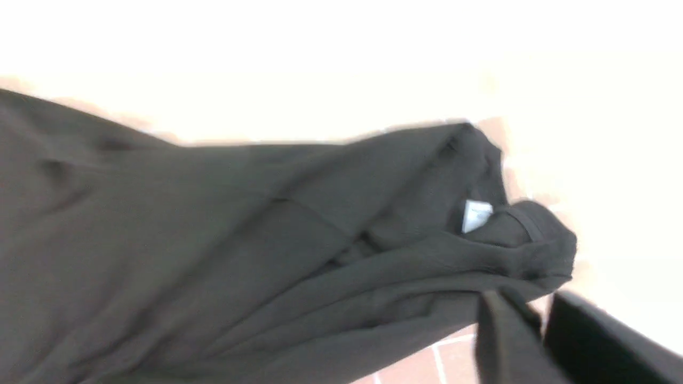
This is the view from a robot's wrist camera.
From the viewpoint of this photo, the spot at [613, 129] is 37 cm away.
From the viewpoint of this photo, the spot at [51, 141] is 35 cm away.
From the viewpoint of this photo, the spot at [361, 339] is 36 cm away.
From the viewpoint of this photo, the spot at [656, 200] is 37 cm away.
From the viewpoint of this photo, the spot at [120, 165] is 35 cm away.
From the viewpoint of this photo, the spot at [384, 134] is 36 cm away.
The distance from the spot at [51, 141] to the spot at [361, 339] is 27 cm.
